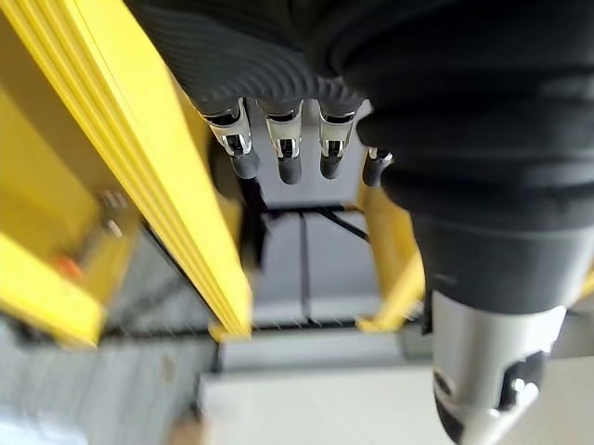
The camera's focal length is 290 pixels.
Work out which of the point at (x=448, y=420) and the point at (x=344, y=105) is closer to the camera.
The point at (x=448, y=420)
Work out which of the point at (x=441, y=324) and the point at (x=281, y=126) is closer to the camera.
The point at (x=441, y=324)
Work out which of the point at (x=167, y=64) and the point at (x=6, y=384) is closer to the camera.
The point at (x=167, y=64)
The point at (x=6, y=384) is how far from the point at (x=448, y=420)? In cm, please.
95.2cm
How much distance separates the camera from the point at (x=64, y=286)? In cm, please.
60.0cm
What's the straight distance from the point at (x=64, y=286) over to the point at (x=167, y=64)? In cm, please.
70.7cm
